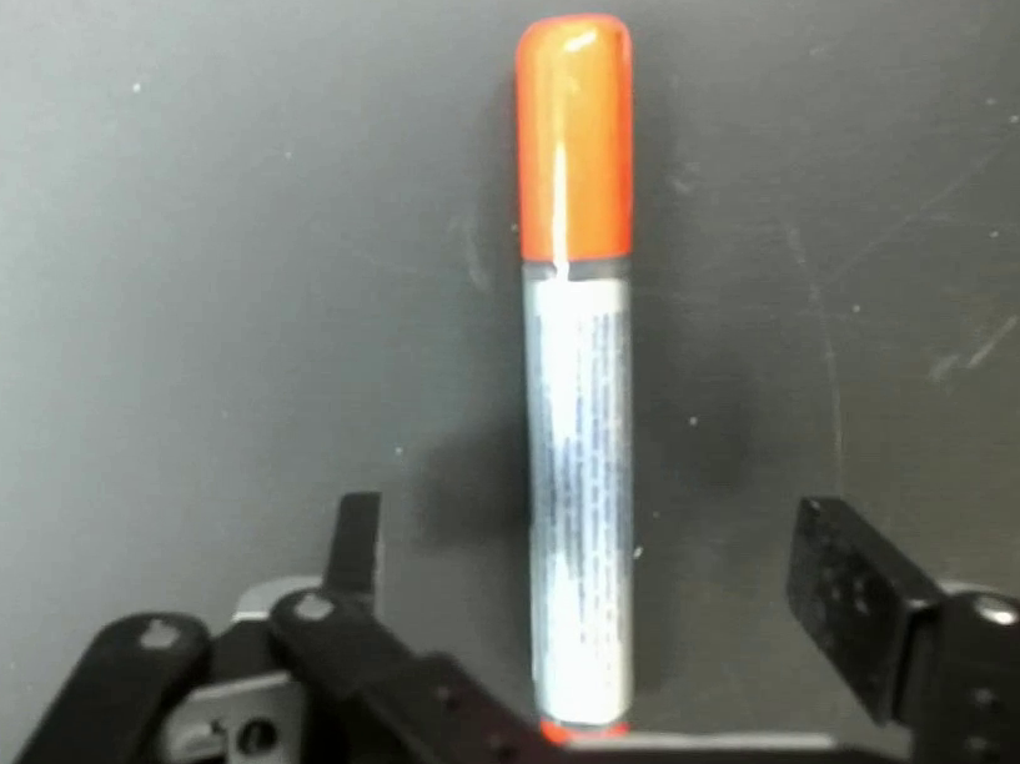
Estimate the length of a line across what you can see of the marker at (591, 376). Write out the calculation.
Actual size ~ 1.8 cm
Edges: (525, 376), (630, 376)
Size in pixels = 630 - 525 = 105 px
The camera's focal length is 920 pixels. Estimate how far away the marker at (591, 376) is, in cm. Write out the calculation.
Depth = focal length * actual size / size in pixels = 920 * 1.8 / 105 = 15.8 cm
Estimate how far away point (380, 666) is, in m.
0.10
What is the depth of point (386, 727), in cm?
9.0
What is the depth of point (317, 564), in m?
0.18
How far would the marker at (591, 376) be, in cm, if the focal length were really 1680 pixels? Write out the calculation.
Depth = focal length * actual size / size in pixels = 1680 * 1.8 / 105 = 28.8 cm
